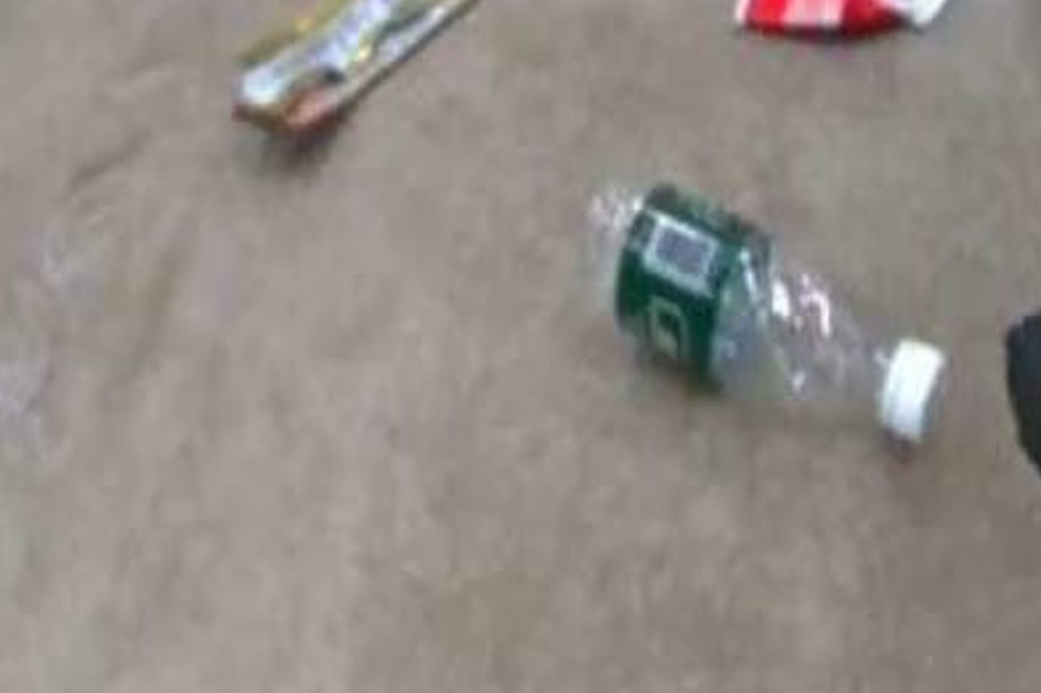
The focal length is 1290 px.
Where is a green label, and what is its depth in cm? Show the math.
Position in the image: (691, 248)
Edges: (623, 258), (722, 296)
Size in the image = √((722 − 623)² + (296 − 258)²) = 106 px
Real size ≈ 4.8 cm
Distance = focal length × real size ÷ size in the image = 1290 × 4.8 ÷ 106 = 58.4 cm
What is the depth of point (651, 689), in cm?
53.9
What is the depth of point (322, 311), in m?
0.74
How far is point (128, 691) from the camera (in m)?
0.60
